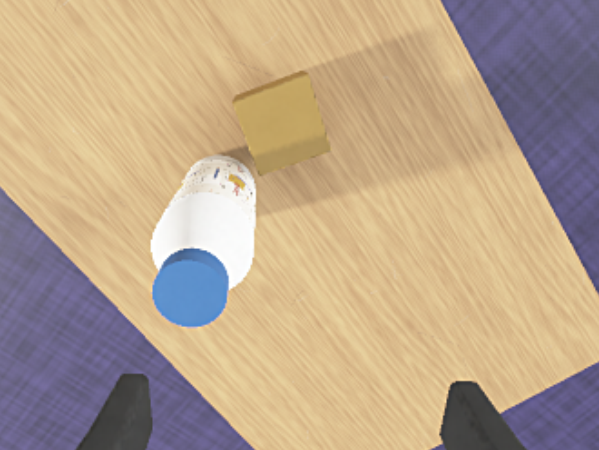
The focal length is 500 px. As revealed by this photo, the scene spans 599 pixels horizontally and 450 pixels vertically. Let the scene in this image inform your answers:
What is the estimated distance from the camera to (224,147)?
1.090ft

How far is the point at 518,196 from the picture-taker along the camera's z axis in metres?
0.36

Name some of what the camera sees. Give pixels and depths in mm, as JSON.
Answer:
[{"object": "bottle", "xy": [204, 240], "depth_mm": 211}, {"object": "cube", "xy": [282, 122], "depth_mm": 286}]

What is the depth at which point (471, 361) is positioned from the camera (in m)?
0.40

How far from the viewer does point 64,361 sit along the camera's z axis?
1.237 feet

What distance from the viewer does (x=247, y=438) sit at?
0.41m

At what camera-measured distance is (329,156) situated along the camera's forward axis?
34.0 cm
